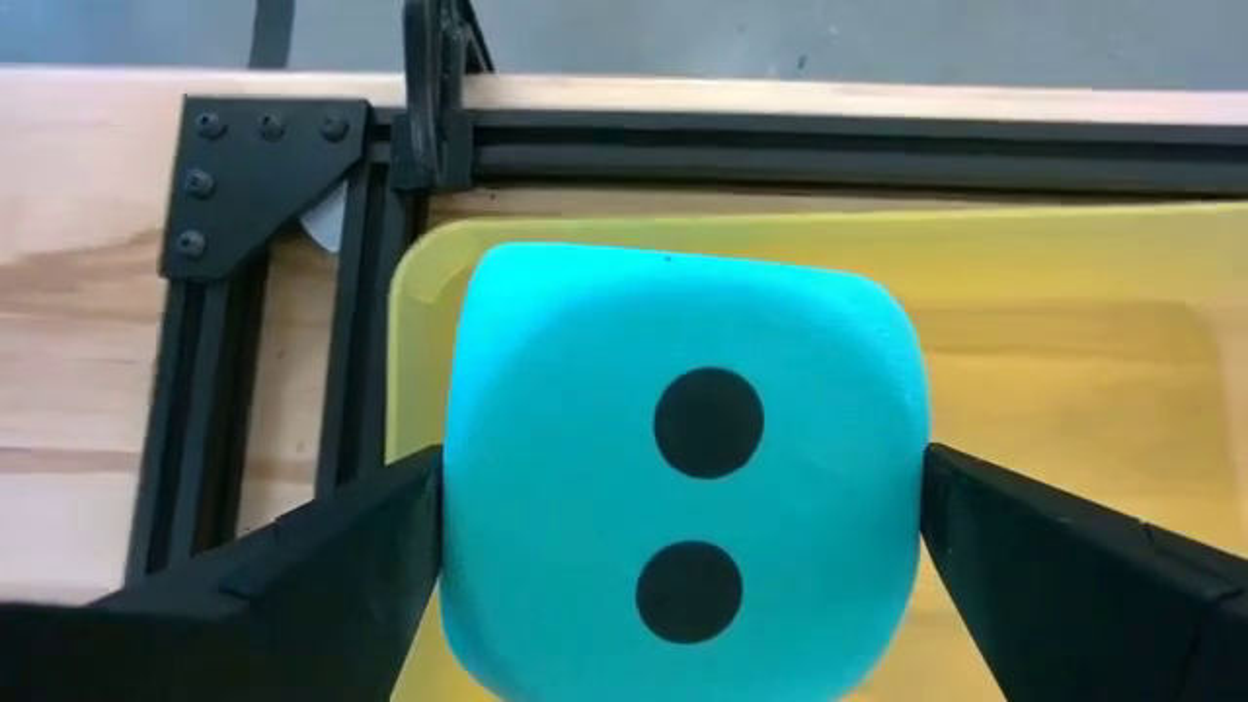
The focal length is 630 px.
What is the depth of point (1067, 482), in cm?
19.8
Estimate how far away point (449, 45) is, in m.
0.20
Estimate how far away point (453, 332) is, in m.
0.17
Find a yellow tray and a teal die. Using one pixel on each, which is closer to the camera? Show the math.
Yellow tray: pixel (1055, 293), depth ≈ 20.0 cm
Teal die: pixel (681, 496), depth ≈ 9.7 cm
Comparison: 9.7 < 20.0
Closer to the camera: teal die
